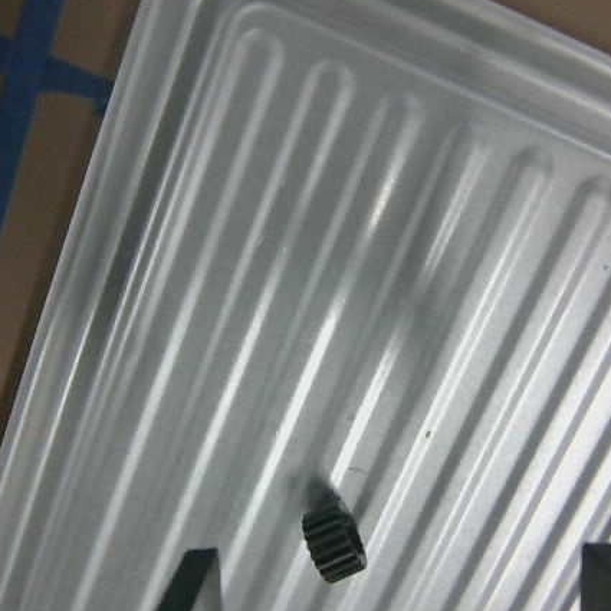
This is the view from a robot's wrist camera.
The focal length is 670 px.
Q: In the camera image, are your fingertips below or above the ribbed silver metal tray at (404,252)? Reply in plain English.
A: In the camera image, the fingertips are below the ribbed silver metal tray at (404,252).
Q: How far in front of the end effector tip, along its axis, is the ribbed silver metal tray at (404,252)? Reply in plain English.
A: That'd be 0.04m.
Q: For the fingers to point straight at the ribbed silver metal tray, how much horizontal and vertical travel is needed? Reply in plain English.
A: 0.00m right and 0.08m up.
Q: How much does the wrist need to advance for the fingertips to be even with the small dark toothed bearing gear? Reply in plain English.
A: 0.03m in the pointing direction.
